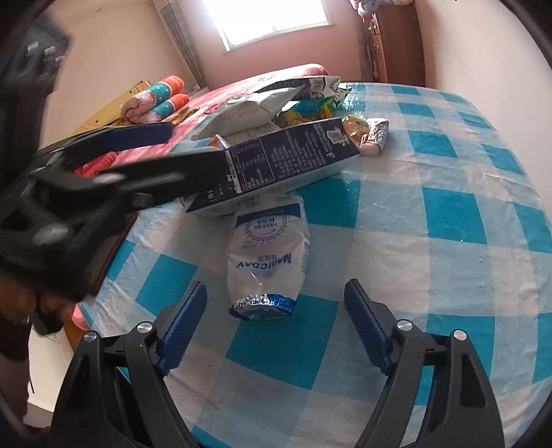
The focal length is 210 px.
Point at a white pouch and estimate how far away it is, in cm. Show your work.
Location: (267, 255)
Endpoints: (227, 256), (308, 258)
Size in the image = sqrt((308 - 227)^2 + (258 - 256)^2) = 81 px
Physical size ≈ 5.2 cm
Depth = focal length * physical size / size in the image = 210 * 5.2 / 81 = 13.5 cm
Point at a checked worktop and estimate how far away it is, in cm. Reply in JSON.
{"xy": [448, 206], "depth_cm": 13.5}
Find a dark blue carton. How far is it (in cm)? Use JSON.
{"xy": [286, 162], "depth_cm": 13.9}
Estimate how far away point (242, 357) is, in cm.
11.2
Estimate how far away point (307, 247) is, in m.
0.135
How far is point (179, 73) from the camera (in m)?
2.282
